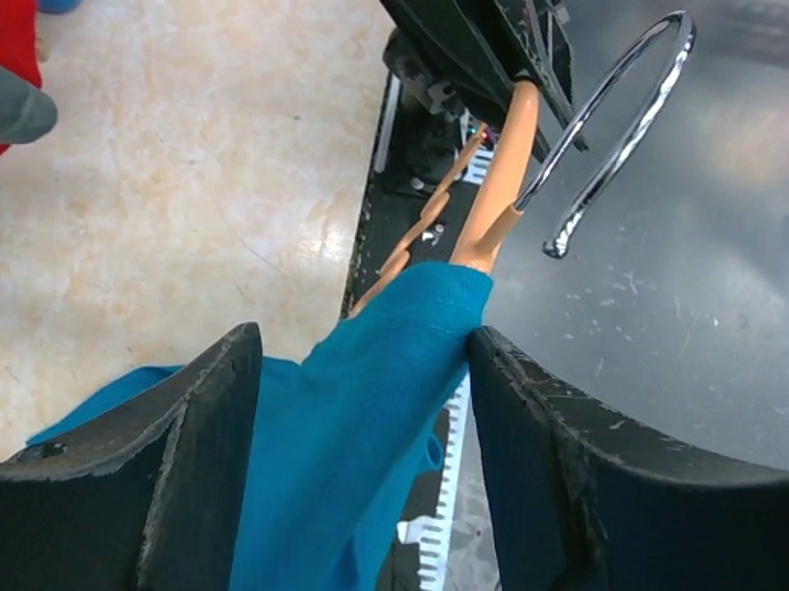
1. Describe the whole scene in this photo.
A teal piece of fabric sits on a tan hanger with a shiny hook, with dark gripper fingers on either side of it. Behind it are a pale, mottled surface and a grey one, with black mechanical parts at the top. A bit of something red and a grey rounded tip show at the left edge.
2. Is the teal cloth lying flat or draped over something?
The teal cloth is draped over a hanger.
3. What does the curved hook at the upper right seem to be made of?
Shiny metal
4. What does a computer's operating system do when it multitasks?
It shares the processor's time among several programs so they appear to run at once.
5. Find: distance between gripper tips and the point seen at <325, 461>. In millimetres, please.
The gap is 30 mm.
